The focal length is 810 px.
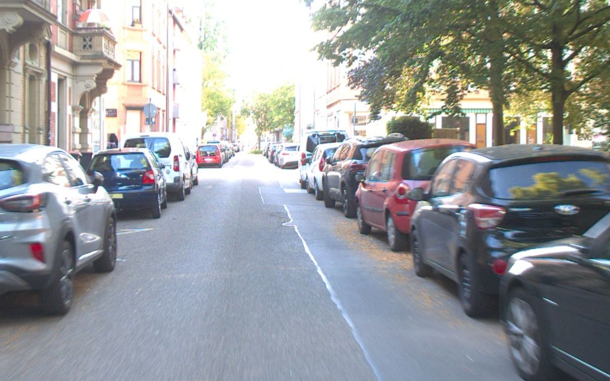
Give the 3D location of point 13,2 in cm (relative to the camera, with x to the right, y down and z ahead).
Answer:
(-662, -406, 1789)

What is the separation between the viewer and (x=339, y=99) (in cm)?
5060

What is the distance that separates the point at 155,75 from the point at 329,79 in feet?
43.5

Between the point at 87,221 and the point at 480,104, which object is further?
the point at 480,104

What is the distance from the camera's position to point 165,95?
195 feet

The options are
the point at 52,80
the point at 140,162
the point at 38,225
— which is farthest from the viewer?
the point at 52,80

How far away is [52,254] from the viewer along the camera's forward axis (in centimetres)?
695

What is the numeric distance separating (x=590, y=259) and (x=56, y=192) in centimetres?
478

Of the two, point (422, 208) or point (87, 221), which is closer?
point (87, 221)

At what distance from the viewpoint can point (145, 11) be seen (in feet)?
160

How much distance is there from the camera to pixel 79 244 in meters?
7.01

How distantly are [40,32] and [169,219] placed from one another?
7060 millimetres

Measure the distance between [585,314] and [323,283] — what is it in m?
4.54

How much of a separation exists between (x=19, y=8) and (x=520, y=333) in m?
15.4

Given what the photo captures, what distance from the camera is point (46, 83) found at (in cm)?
2430

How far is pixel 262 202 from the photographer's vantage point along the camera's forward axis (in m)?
20.9

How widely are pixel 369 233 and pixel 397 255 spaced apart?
3.00m

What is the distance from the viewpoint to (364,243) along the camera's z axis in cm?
1285

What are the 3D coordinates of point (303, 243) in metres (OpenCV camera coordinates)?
(-0.03, 0.79, 12.77)

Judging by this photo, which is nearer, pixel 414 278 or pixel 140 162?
pixel 414 278

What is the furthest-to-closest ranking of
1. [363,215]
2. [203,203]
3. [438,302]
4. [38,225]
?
[203,203]
[363,215]
[438,302]
[38,225]

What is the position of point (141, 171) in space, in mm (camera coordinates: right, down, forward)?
(-3418, -380, 16808)

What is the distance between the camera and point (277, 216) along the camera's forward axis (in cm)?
1722
